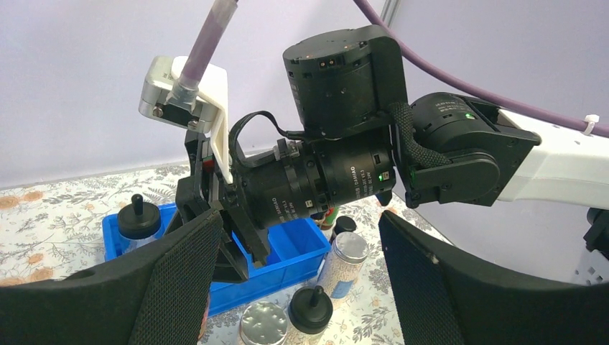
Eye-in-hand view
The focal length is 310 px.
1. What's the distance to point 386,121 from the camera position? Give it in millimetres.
197 mm.
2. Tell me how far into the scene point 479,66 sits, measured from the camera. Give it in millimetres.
743 mm.
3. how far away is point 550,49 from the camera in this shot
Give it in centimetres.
62.9 cm.
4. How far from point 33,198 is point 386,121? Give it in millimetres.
714 mm.
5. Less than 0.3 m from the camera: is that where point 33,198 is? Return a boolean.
False
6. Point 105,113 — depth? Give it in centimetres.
64.5 cm.
